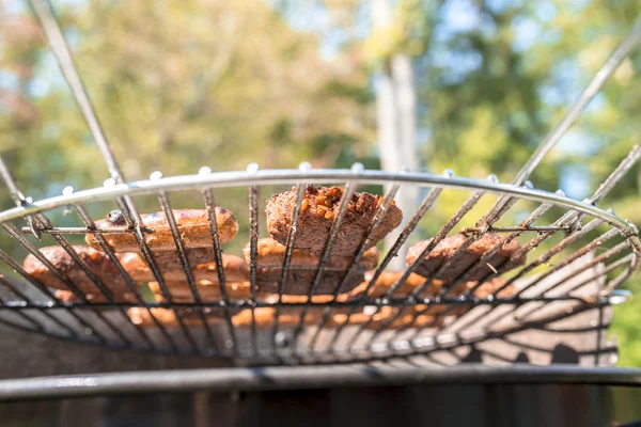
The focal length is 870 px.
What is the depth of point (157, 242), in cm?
56.8
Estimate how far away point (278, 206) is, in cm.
57.0
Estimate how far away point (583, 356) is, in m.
0.83
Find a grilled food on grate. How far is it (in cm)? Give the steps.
Pixel: (162, 231)
Edge pixels: (84, 238), (237, 224)
Size in the image = √((237 - 84)² + (238 - 224)²) = 154 px
Actual size ≈ 10.0 cm
Distance from the camera = focal length × actual size / size in the image = 870 × 10.0 / 154 = 56.5 cm
